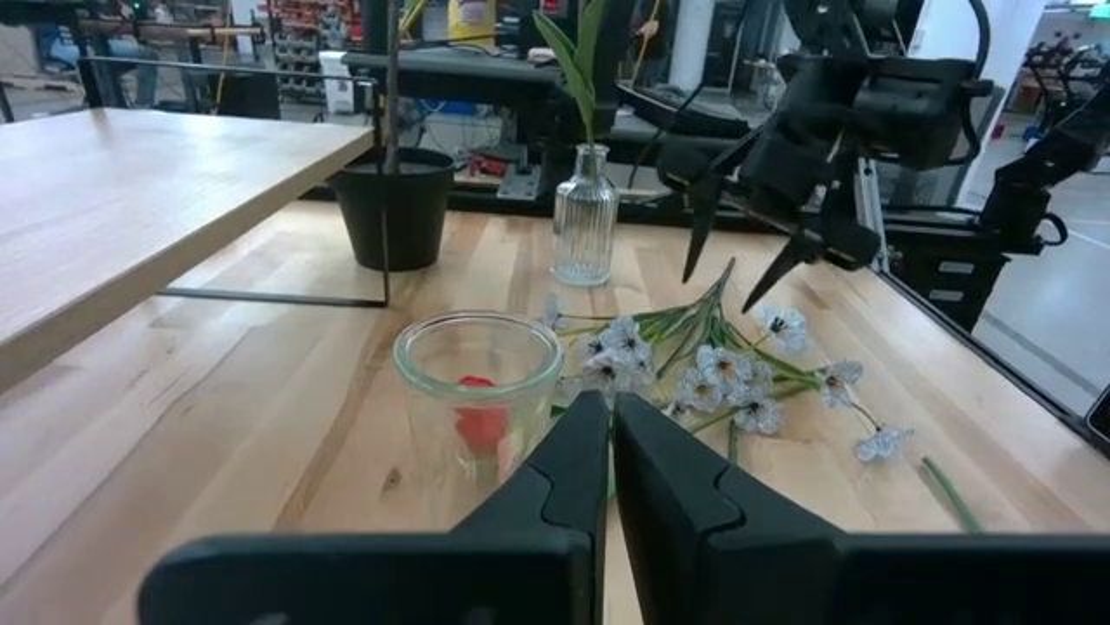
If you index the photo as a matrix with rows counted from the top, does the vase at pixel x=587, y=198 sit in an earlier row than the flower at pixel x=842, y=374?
yes
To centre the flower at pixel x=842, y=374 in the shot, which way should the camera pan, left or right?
right
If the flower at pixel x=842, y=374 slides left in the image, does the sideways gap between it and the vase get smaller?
yes
